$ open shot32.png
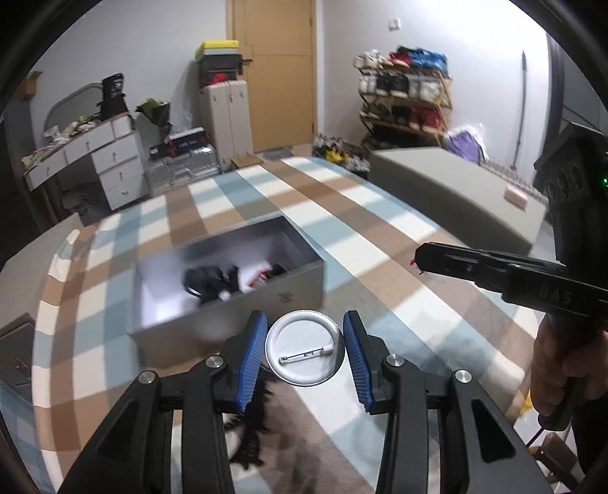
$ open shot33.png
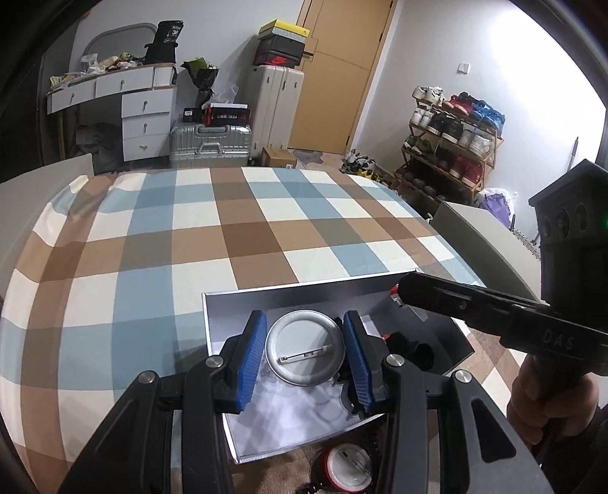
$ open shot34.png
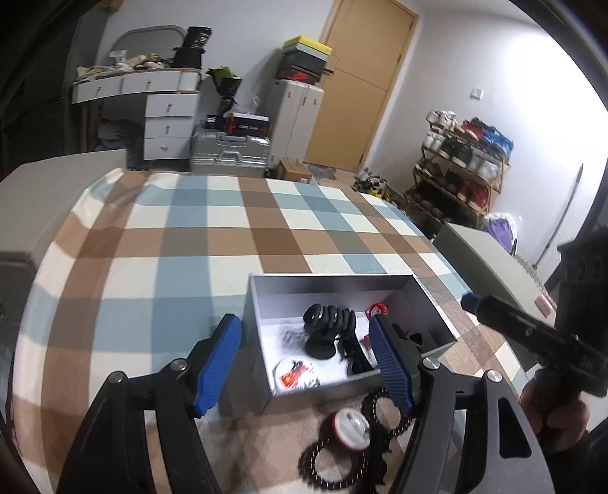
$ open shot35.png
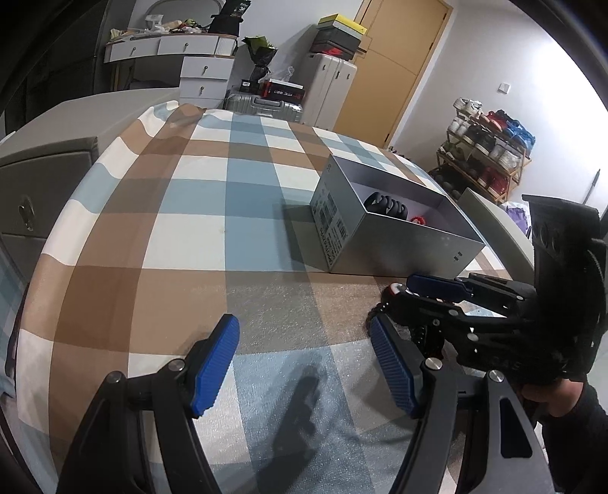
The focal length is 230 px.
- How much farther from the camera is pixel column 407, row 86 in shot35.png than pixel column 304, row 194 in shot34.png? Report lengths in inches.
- 49.6 inches
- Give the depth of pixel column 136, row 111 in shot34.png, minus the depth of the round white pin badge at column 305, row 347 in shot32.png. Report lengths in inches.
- 41.8 inches
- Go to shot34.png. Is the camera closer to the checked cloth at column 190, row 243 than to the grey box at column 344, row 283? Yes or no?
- no
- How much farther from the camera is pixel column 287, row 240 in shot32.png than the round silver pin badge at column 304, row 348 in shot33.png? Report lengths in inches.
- 5.9 inches
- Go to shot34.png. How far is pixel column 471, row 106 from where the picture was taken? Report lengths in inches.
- 47.2 inches
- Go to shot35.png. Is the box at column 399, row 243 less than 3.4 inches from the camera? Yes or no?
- no
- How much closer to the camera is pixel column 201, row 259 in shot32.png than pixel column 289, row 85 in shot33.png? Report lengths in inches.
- 37.6 inches
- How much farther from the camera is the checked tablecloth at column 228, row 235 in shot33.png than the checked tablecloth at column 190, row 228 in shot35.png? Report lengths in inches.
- 3.8 inches
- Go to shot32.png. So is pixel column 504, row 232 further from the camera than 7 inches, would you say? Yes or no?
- yes
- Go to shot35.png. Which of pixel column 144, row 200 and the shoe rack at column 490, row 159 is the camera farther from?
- the shoe rack at column 490, row 159
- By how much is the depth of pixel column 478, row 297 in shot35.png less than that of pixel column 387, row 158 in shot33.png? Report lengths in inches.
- 71.5 inches
